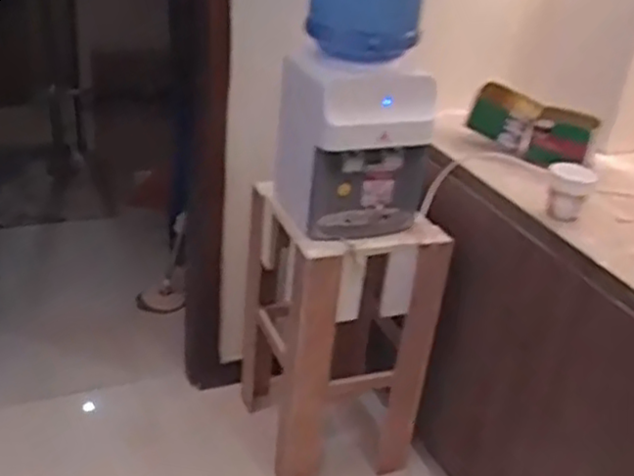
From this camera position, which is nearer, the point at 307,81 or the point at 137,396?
the point at 307,81

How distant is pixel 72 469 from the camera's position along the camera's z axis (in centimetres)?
213.7

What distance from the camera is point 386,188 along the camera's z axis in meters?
1.736

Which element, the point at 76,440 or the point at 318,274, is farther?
the point at 76,440

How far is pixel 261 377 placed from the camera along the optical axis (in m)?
2.242

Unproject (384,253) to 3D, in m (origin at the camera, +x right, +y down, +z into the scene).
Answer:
(0.169, 0.038, 1.795)

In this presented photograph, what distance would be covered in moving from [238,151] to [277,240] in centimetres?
28.1

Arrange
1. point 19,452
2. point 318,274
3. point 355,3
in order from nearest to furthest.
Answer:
point 355,3, point 318,274, point 19,452

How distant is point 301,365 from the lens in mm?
1836

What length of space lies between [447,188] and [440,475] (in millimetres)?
798

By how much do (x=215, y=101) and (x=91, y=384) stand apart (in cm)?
108.3

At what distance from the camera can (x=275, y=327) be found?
201.9cm

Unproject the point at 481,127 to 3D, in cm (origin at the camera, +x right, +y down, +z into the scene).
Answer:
(45.8, -30.6, 201.4)

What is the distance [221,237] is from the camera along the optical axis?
2138 mm

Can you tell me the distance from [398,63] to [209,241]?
2.821 ft

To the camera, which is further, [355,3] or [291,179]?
[291,179]

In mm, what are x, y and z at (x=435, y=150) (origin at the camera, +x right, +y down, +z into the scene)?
(330, -243, 2008)

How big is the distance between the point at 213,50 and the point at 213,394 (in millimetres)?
1090

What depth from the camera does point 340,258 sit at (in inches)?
65.66

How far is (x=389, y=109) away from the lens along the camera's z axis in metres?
1.597

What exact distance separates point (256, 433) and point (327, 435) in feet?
0.774

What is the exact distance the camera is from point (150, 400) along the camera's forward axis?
2356mm

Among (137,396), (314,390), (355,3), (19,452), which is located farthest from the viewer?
(137,396)
